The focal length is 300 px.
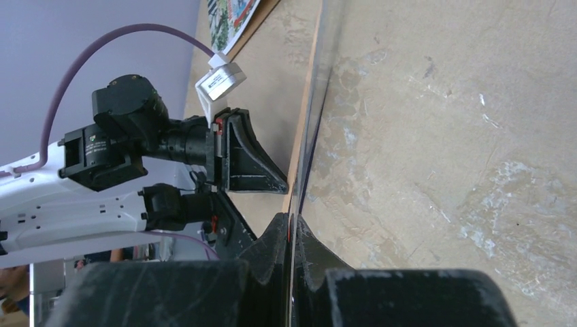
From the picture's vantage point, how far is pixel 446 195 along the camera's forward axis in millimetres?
252

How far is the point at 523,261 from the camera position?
209 mm

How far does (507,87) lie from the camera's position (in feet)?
0.701

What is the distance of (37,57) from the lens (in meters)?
0.589

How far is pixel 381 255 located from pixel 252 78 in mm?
354

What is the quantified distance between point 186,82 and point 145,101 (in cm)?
49.8

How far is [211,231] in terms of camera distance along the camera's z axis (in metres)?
0.665

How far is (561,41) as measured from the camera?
18.9 centimetres

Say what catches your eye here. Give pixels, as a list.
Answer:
- clear pane [308,129]

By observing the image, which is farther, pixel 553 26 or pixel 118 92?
pixel 118 92

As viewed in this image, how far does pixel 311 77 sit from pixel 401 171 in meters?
0.176

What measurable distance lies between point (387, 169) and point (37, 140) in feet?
2.506

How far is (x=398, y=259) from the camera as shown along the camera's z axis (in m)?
0.291

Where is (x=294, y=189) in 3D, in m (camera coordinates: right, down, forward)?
(0.000, 0.031, 0.413)

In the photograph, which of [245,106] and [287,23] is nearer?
[287,23]

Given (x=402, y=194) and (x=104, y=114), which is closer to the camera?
(x=402, y=194)

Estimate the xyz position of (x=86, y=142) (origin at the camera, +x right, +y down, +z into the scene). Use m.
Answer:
(-0.261, -0.032, 0.367)

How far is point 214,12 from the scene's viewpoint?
610mm
